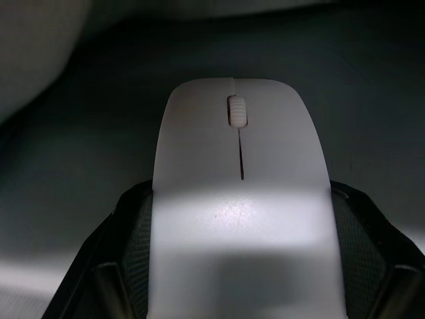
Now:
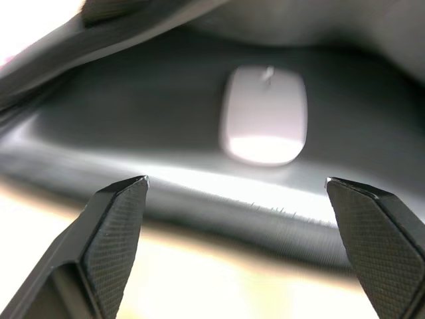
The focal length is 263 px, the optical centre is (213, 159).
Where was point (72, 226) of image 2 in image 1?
on the gripper
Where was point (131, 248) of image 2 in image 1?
on the gripper
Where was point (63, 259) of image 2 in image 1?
on the gripper
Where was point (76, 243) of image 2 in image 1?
on the gripper
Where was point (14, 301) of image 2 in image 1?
on the gripper
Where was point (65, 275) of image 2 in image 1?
on the gripper
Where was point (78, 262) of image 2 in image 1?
on the gripper
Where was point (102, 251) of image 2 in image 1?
on the gripper
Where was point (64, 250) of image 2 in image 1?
on the gripper
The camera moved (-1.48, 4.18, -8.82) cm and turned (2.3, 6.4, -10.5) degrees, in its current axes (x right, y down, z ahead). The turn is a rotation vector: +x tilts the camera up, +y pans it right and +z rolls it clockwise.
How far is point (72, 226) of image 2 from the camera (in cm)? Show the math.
Same point in image 1: it moves with the camera, so can't triangulate
Depth ≈ 5.8 cm
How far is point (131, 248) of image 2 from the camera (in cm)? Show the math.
Same point in image 1: it moves with the camera, so can't triangulate
Depth ≈ 7.2 cm
